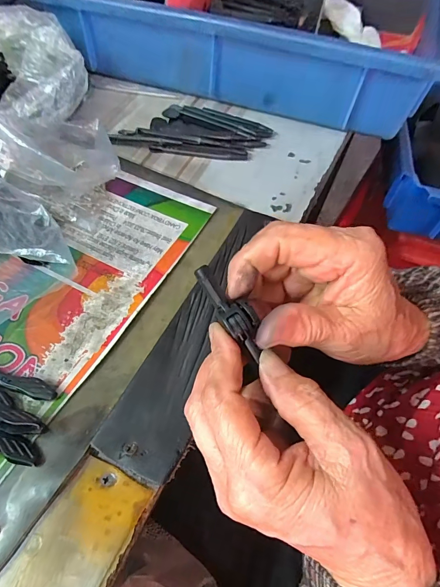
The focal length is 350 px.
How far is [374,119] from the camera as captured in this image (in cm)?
39.7

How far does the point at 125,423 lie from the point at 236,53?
376mm

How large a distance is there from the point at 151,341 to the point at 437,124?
2.039 ft

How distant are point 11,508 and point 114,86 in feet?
1.519

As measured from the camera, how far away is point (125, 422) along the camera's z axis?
0.633 feet

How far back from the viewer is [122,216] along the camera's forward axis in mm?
313

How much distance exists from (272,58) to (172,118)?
111 mm

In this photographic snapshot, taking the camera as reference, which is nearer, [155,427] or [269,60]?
[155,427]

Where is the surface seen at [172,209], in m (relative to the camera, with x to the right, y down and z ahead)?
(-0.045, -0.071, 0.322)

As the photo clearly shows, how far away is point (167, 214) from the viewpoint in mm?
318

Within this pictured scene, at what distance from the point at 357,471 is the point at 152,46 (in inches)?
17.84

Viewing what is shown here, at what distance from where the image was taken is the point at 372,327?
0.606 ft

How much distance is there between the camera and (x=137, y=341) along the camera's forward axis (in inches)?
9.45

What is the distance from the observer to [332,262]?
17.4cm

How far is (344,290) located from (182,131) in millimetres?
278

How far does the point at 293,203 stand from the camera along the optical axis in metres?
0.343

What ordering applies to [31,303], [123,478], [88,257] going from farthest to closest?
[88,257] > [31,303] > [123,478]

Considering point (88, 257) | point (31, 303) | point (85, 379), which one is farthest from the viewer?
point (88, 257)

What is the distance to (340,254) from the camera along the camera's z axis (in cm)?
17.4

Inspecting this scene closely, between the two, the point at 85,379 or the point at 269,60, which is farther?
the point at 269,60

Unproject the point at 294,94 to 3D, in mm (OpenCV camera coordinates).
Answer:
(73, -201, 405)

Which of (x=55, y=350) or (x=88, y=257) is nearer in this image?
(x=55, y=350)

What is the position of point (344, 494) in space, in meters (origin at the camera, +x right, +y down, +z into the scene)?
(0.047, 0.078, 0.130)
